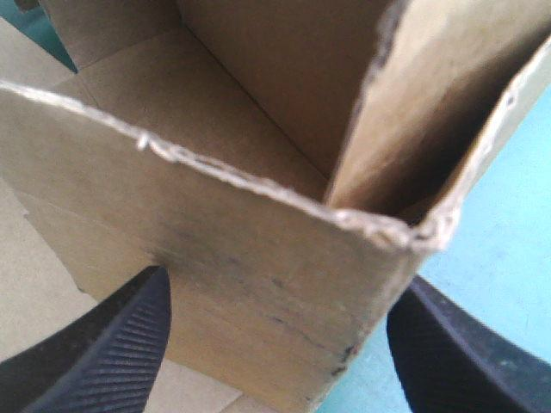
Q: How far is the point at <21, 21> from where the picture was taken? Tell me briefly.
A: It's 0.38 meters away.
Q: Depth of the point at <511, 400> from the viewer? Tell me briefly.
A: The point at <511, 400> sits about 0.06 meters away.
Q: In this image, which is closer: the point at <499, 281> or the point at <176, 84>? Tell me briefly.
A: The point at <499, 281>, I think.
Q: I'd like the distance from the camera to the point at <185, 118>. Tell me briefly.
A: Close to 0.29 meters.
Q: What's the distance to the point at <423, 346> from the camera position? Tell me briefly.
A: Maybe 0.10 meters.
Q: If I'm looking through this camera, how far away is the point at <494, 368>? Tell me briefly.
A: The point at <494, 368> sits about 0.07 meters away.
